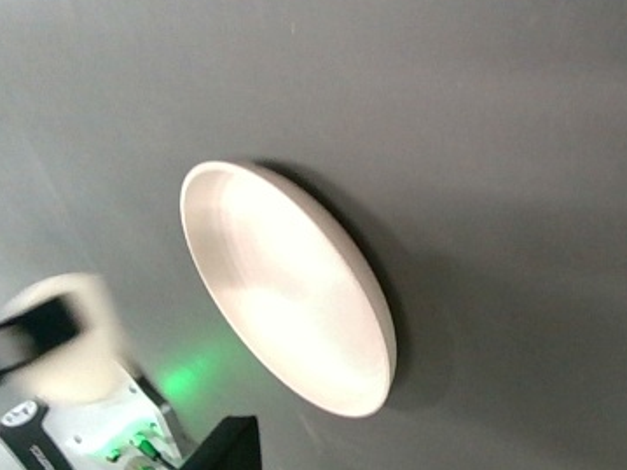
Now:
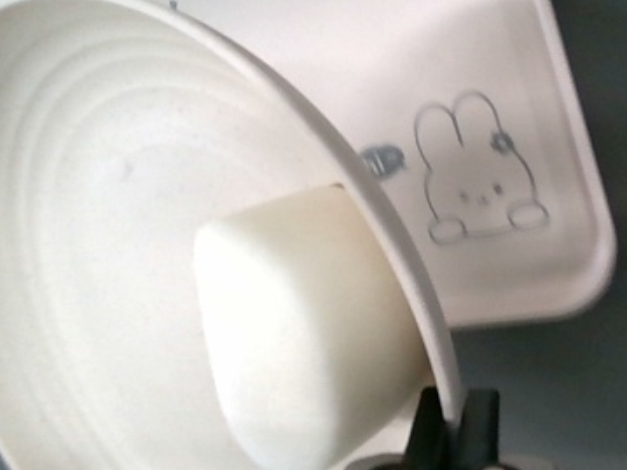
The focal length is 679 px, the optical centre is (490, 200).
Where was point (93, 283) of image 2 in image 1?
out of view
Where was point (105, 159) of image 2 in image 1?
out of view
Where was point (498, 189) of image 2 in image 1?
out of view
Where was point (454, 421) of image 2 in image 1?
on the gripper
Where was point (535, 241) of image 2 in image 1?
out of view
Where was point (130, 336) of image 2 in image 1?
out of view
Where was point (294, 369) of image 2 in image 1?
out of view
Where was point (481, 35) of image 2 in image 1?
out of view
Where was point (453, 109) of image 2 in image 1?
out of view
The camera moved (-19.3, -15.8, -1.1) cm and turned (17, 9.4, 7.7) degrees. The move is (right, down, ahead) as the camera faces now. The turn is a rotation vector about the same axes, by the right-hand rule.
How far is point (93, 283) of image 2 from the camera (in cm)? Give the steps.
Match in image 1: out of view, so can't triangulate
Estimated depth ≈ 21.2 cm
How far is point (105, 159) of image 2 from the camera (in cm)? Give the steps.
Match in image 1: out of view, so can't triangulate
Estimated depth ≈ 19.1 cm
